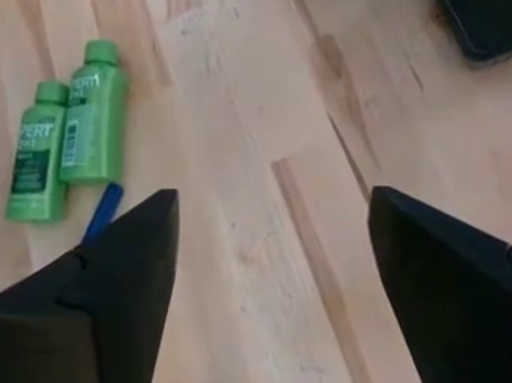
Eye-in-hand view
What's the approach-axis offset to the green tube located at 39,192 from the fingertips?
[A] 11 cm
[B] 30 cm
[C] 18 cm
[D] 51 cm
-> [C]
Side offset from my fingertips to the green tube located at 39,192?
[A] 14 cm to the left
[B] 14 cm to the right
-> [A]
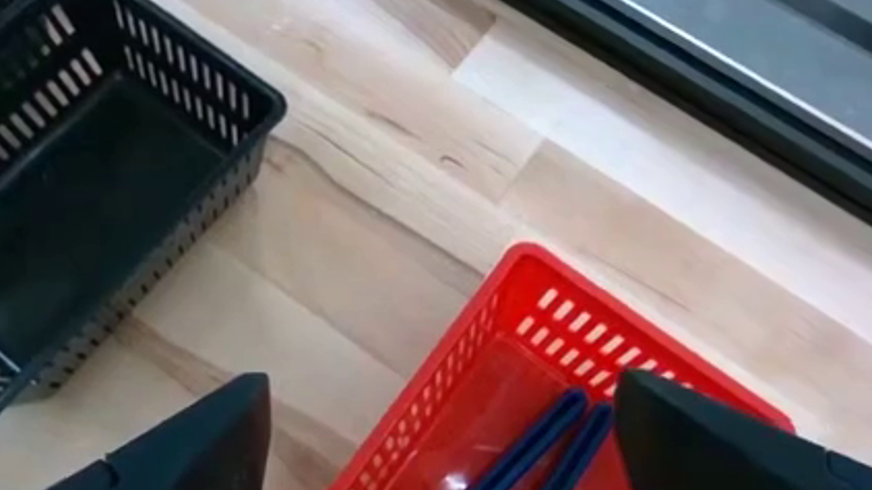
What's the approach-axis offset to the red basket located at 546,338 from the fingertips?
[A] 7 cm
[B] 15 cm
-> [B]
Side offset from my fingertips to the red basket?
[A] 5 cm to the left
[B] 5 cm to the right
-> [B]
